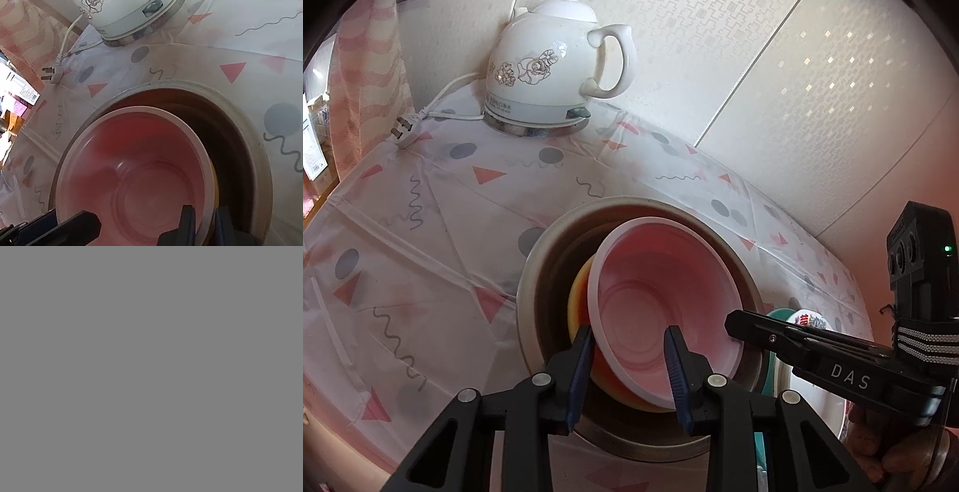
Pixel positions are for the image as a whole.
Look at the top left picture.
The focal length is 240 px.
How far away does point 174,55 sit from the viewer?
270 millimetres

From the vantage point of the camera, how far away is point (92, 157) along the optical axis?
0.588ft

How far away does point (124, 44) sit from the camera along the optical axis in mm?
346

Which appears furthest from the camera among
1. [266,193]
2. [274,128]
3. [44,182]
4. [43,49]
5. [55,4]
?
[55,4]

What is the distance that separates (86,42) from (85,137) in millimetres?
311

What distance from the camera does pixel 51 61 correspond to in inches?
21.32

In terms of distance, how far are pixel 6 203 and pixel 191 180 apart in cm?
33.5

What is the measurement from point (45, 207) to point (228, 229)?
256 millimetres

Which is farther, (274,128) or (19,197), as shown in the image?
(19,197)

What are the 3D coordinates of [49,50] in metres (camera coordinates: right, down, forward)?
(-0.261, -0.182, 0.540)

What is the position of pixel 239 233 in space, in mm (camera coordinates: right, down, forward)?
(36, 47, 87)

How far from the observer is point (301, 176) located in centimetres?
13.9

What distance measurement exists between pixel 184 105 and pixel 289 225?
112 millimetres

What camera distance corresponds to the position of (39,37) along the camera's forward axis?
20.13 inches

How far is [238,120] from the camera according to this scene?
0.13 meters

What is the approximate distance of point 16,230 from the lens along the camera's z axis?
151mm

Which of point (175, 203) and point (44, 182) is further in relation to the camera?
point (44, 182)
